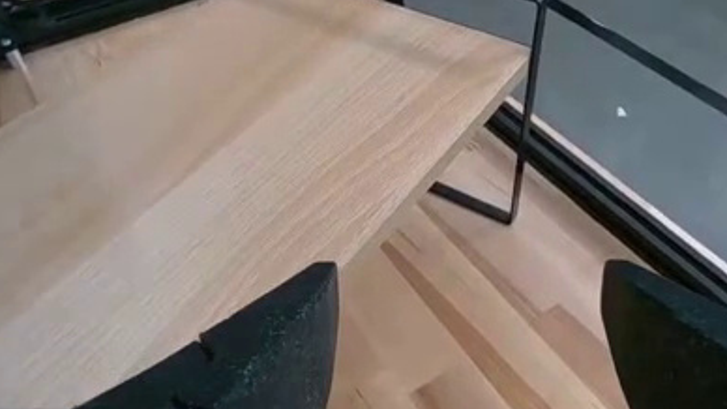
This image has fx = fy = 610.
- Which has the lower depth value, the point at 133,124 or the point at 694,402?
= point at 694,402
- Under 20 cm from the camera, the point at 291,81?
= no
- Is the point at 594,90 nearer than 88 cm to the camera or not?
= no
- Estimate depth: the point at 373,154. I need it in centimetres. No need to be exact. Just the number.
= 28
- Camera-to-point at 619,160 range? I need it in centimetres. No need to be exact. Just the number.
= 163
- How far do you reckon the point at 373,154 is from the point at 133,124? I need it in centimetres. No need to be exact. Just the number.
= 12
